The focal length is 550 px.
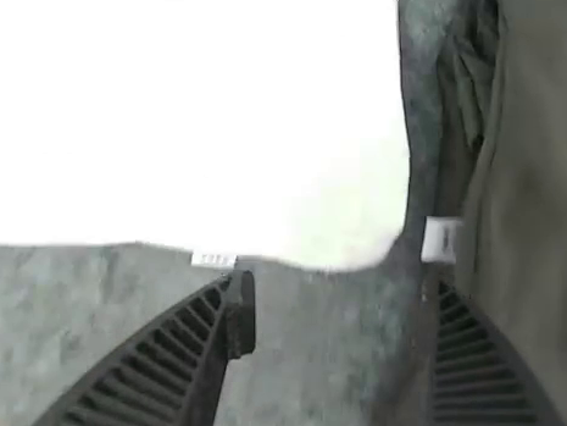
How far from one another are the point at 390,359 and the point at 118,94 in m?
0.13

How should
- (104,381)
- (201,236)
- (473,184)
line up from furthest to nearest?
(201,236) → (473,184) → (104,381)

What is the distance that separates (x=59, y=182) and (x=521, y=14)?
156 millimetres

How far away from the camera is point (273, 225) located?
19.0cm

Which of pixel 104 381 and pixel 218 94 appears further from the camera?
pixel 218 94

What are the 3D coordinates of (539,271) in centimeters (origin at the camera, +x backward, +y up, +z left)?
(-17.9, -1.9, -8.3)

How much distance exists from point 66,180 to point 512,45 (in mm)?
147

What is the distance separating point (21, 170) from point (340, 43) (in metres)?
0.11

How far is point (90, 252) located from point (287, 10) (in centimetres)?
10.4

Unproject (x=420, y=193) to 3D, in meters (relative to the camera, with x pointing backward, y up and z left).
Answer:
(-0.193, 0.007, -0.048)

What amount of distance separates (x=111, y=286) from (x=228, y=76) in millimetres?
81

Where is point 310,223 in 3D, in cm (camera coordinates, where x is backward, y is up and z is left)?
(-19.1, -0.4, -0.9)

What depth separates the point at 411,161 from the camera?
192 millimetres

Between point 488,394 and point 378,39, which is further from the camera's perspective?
point 378,39

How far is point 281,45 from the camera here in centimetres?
18.2

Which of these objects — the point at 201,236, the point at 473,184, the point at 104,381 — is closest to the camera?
the point at 104,381

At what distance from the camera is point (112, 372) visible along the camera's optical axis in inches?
3.64

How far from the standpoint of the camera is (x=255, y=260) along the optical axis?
0.19 m

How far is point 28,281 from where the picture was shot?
0.18 meters

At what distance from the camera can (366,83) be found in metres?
0.19

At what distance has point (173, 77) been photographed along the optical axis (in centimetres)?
18.1

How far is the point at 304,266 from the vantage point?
0.633ft

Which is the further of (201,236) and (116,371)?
(201,236)
